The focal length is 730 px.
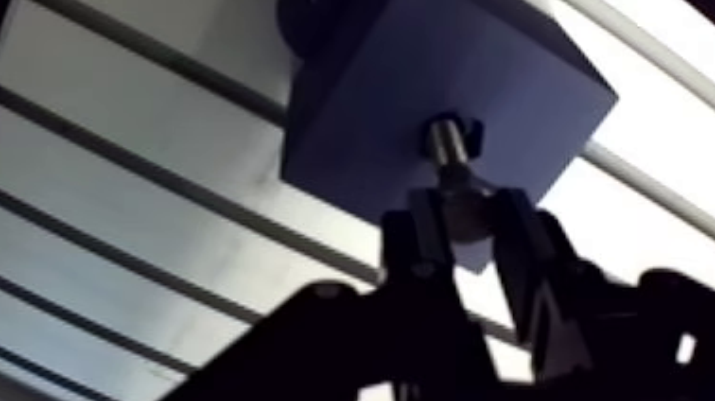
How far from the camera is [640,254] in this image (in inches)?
12.78

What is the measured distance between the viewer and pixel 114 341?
348 millimetres

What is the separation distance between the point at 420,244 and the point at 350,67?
6.6cm

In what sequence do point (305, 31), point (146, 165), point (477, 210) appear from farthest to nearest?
point (146, 165) > point (305, 31) > point (477, 210)

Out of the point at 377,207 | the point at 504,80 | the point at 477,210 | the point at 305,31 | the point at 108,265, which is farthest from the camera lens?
the point at 108,265

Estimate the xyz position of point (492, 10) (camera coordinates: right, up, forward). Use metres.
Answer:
(0.038, 0.053, 0.197)

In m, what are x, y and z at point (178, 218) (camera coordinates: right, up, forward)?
(-0.077, -0.008, 0.307)

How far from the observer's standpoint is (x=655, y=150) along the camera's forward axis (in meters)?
0.295

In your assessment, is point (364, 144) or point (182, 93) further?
point (182, 93)

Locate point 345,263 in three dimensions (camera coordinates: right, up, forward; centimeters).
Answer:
(-0.5, -2.8, 32.5)

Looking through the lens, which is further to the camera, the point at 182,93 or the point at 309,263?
the point at 309,263

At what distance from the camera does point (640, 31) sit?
27.3 cm

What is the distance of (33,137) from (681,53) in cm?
27.2

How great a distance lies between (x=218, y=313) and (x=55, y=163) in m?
0.103

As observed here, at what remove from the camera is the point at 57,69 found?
0.880 ft

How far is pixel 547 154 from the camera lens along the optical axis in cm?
21.3

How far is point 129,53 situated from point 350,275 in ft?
0.452

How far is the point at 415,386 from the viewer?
10.2 centimetres

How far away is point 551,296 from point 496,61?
0.281ft

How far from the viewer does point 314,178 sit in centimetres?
21.6

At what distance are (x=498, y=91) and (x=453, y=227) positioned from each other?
0.155 ft

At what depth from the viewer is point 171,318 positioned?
33.8 centimetres

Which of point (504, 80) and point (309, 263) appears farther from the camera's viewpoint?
point (309, 263)
